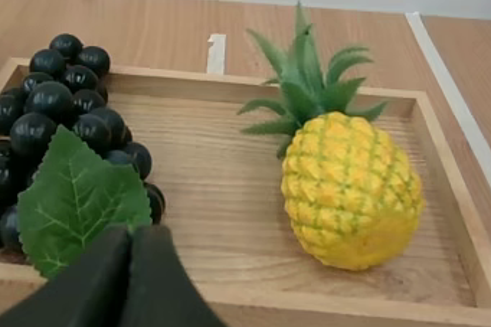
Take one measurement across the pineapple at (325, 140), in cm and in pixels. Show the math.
Actual span ≈ 11.5 cm
Edges: (289, 51), (376, 264)
Span in pixels = √((376 - 289)² + (264 - 51)²) = 230 px
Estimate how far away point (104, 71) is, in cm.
33.0
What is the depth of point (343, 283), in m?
0.246
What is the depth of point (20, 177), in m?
0.237
